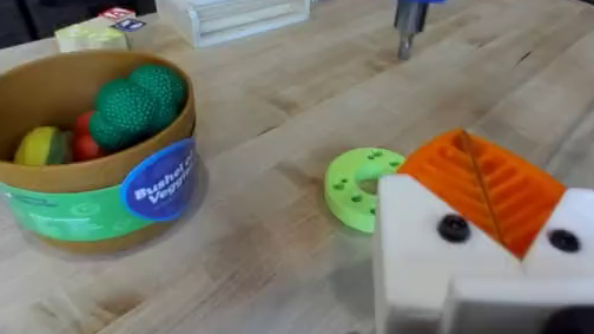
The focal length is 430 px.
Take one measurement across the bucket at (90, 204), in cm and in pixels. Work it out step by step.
True span ≈ 15.5 cm
Edges: (89, 51), (89, 253)
Span in the image = 253 - 51 = 202 px
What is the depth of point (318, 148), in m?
0.427
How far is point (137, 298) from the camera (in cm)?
28.8
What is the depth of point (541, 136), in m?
0.486
